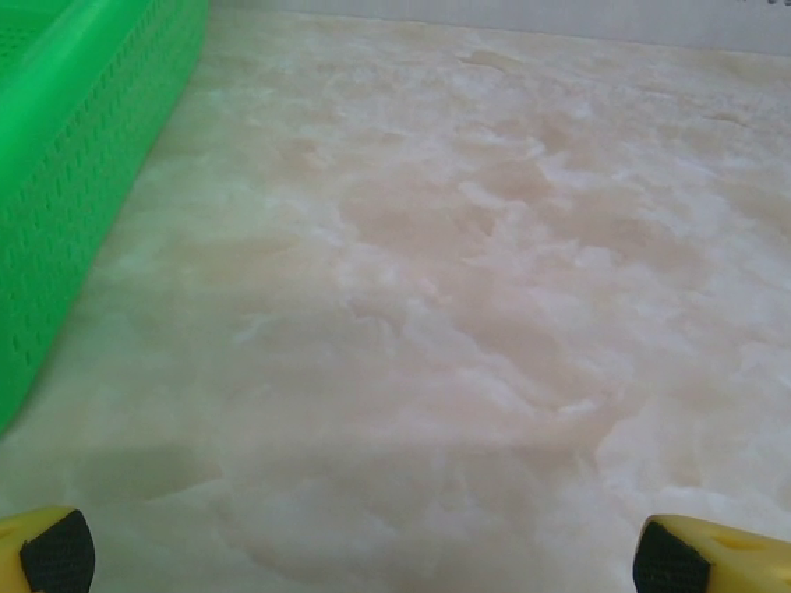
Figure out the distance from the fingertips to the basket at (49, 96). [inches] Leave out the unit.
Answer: 4.1
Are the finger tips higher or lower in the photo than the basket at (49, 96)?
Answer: lower
